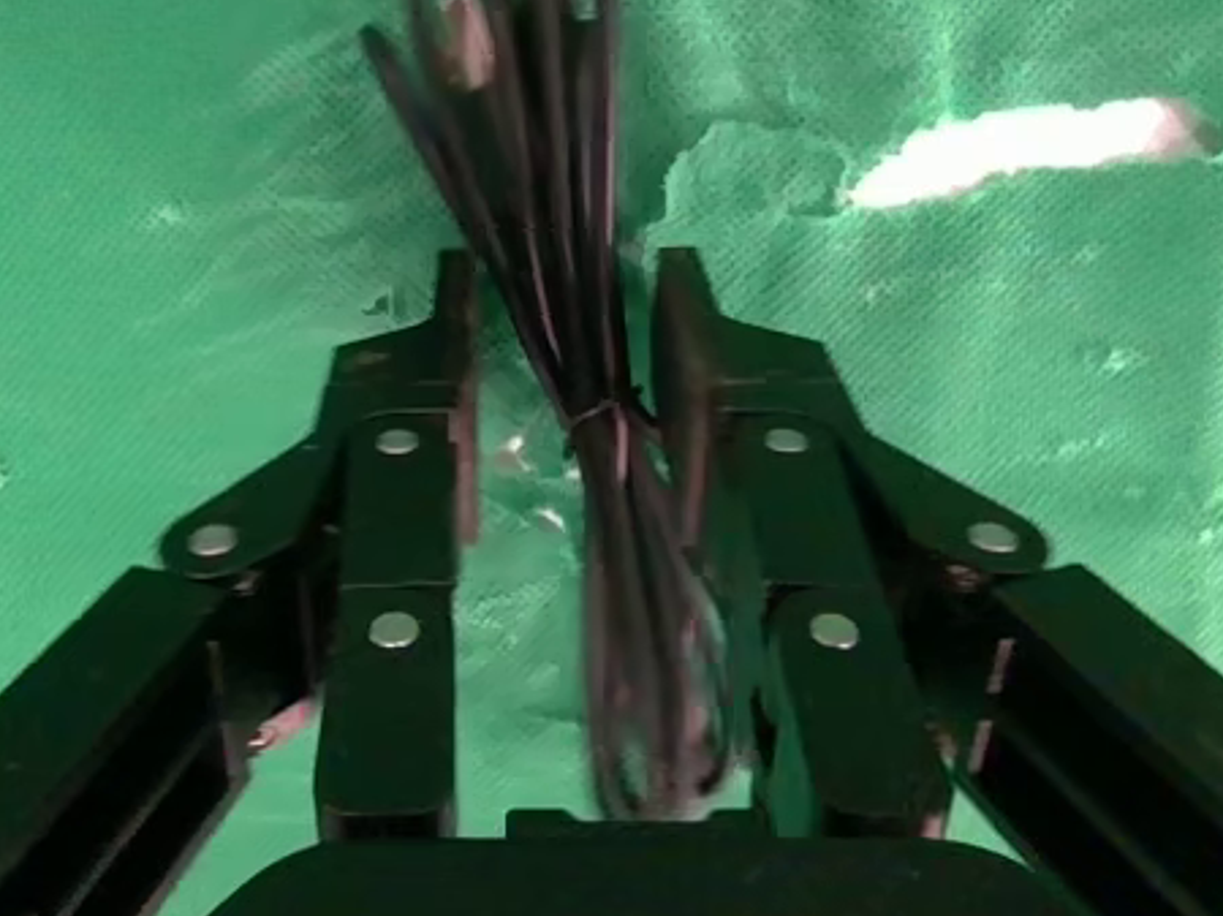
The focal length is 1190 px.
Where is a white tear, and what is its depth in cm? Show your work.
Pixel: (1028, 150)
Edge pixels: (864, 173), (1205, 118)
Span in the image = sqrt((1205 - 864)^2 + (173 - 118)^2) = 345 px
True span: about 5.0 cm
Depth = focal length * true span / span in the image = 1190 * 5.0 / 345 = 17.2 cm
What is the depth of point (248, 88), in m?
0.16
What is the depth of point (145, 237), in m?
0.17
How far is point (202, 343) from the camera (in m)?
0.17
